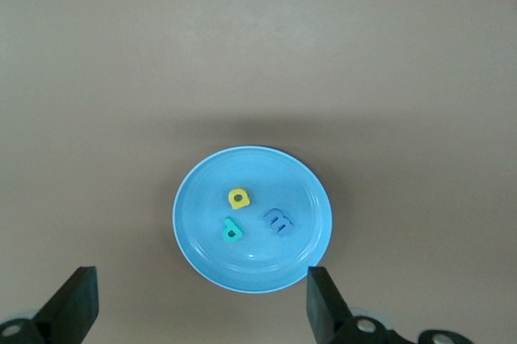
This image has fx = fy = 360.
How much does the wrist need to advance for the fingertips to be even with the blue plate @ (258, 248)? 29.6 cm
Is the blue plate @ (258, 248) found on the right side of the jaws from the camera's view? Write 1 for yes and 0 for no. 1
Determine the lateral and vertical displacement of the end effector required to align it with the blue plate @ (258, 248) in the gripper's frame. right by 5.3 cm and down by 10.7 cm
